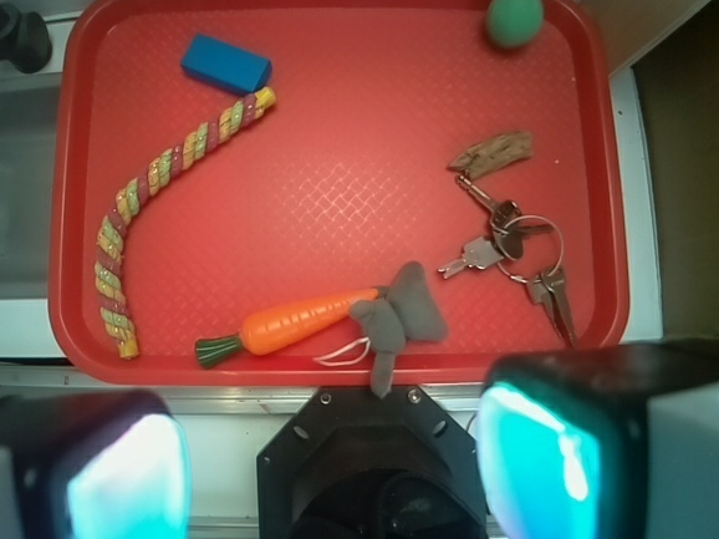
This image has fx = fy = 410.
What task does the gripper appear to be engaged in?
The gripper appears to be positioned to pick up or sort assorted small objects.
Estimate how far from the lens the blue block at (x=224, y=62) is.
~306 millimeters
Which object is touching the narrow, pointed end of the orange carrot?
The grey soft toy is touching the narrow end of the carrot.
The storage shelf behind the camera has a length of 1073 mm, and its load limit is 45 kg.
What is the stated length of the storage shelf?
The stated length of the storage shelf is 1073 mm.
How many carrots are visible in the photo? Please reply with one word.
One
